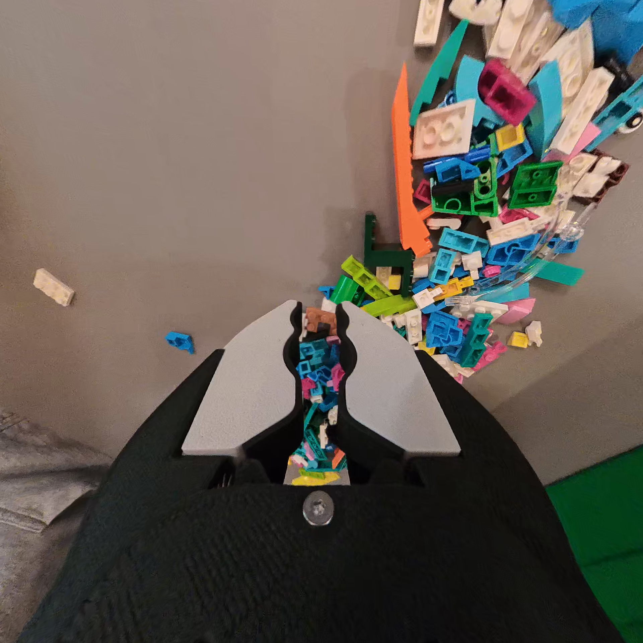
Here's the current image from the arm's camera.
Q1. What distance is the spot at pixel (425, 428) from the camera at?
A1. 2.7 in

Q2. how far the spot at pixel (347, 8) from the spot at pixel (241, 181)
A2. 3.1 in

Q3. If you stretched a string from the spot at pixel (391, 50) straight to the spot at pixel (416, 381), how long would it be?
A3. 5.0 in

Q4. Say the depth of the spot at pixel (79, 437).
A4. 11.4 in

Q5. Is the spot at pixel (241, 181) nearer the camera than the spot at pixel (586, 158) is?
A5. No

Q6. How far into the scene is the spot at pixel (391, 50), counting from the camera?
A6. 4.2 in

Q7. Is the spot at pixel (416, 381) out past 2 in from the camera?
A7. Yes

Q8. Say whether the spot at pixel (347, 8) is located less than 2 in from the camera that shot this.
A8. No

